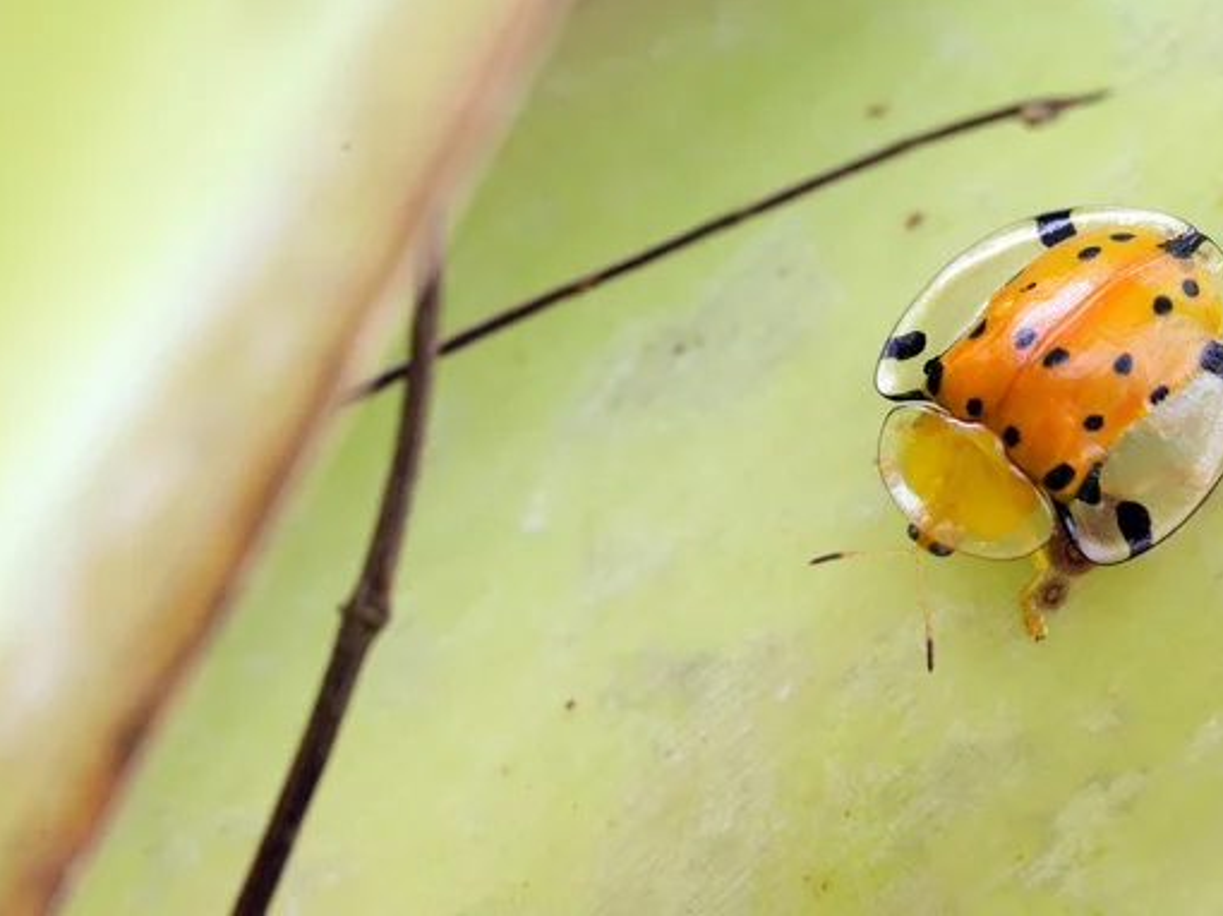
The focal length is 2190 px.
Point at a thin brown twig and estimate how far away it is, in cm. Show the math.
Pixel: (730, 221)
Endpoints: (348, 394), (1104, 92)
Size in pixels = sqrt((1104 - 348)**2 + (394 - 92)**2) = 814 px
Physical size ~ 2.1 cm
Depth = focal length * physical size / size in pixels = 2190 * 2.1 / 814 = 5.6 cm
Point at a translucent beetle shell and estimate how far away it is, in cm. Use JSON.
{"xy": [1068, 394], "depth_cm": 5.0}
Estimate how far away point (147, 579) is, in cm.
5.6
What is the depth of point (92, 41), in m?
0.057
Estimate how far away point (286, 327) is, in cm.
5.7
